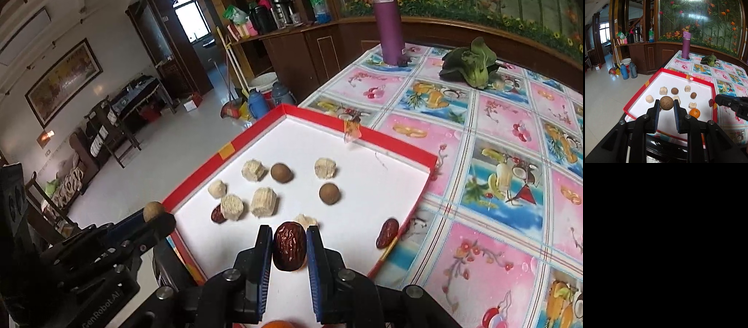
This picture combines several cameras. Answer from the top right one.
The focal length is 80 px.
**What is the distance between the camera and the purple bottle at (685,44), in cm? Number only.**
52.6

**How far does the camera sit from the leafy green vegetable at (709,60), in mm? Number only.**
480

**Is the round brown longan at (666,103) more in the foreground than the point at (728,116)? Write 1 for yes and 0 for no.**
1

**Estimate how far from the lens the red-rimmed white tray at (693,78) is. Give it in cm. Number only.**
33.1

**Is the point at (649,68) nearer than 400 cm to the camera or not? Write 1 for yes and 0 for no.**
1

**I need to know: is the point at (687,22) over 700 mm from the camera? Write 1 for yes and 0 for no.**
1

